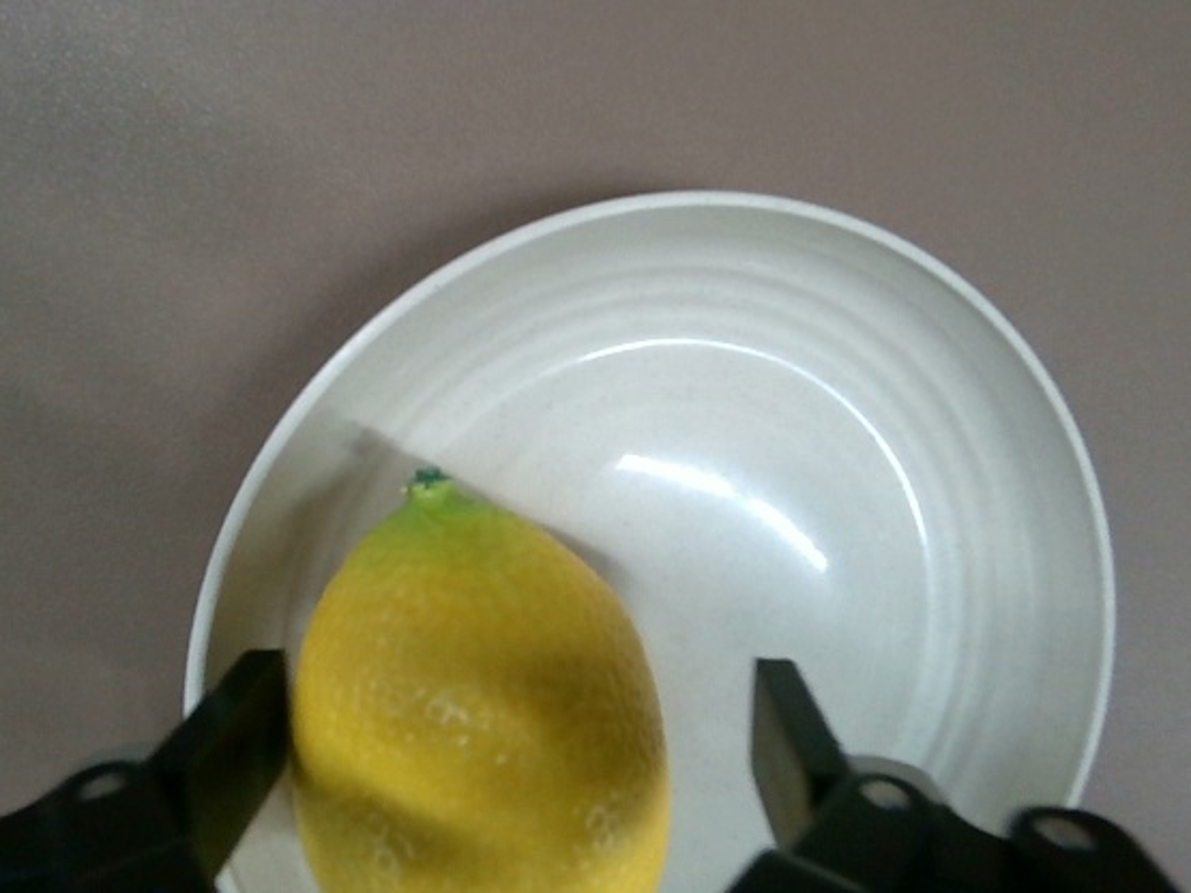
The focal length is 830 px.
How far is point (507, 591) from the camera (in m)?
0.131
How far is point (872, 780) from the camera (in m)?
0.110
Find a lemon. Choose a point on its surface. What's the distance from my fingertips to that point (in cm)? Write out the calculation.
Where the fingertips would meet: pixel (521, 701), depth ~ 16.4 cm
Lemon: pixel (479, 687), depth ~ 12.1 cm
Forward = object depth - fingertip depth = 12.1 - 16.4 = -4.3 cm
Right of the fingertips ~ -0.3 cm
Down from the fingertips ~ -1.8 cm
Distance = sqrt(forward**2 + right**2 + down**2) = sqrt((-4.3)**2 + (-0.3)**2 + (-1.8)**2) = 4.7 cm
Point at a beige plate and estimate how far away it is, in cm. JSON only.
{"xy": [910, 486], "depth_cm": 18.9}
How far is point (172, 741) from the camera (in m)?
0.118
